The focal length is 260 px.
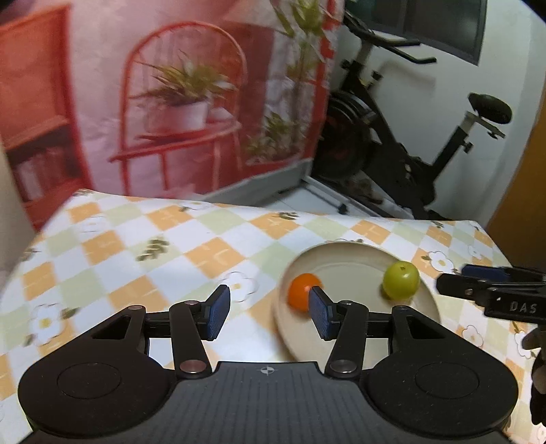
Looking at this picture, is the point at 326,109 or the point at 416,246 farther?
the point at 326,109

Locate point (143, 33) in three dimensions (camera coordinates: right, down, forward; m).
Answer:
(-0.304, -0.481, 0.428)

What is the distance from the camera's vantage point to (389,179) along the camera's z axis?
45.25 inches

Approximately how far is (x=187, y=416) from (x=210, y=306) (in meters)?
0.070

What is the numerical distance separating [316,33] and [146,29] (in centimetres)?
69.7

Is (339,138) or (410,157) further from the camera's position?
(339,138)

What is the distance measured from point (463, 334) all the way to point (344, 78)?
121.5 centimetres

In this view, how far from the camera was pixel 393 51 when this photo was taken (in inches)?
37.98

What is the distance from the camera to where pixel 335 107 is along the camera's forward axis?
1151mm

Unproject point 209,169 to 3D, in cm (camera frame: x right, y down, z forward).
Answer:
(-20.2, -21.3, 85.9)

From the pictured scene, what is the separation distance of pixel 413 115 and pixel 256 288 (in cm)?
135.1

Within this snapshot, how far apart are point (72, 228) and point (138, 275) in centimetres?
16.4

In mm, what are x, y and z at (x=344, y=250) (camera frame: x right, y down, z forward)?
(99, 26, 320)

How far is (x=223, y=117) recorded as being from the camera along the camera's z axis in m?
0.775

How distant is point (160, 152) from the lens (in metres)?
0.683

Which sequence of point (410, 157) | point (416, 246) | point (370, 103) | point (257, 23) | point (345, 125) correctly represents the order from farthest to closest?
point (345, 125), point (370, 103), point (410, 157), point (257, 23), point (416, 246)

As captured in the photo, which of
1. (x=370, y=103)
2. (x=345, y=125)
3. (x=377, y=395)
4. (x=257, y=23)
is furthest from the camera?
(x=345, y=125)

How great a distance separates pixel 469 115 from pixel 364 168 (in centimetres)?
63.1

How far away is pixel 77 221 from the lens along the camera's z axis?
12.87 inches

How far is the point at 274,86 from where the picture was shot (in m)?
0.847

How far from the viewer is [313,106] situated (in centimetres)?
105.4

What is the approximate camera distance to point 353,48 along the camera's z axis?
1.001 meters

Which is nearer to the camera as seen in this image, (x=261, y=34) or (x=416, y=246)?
(x=416, y=246)
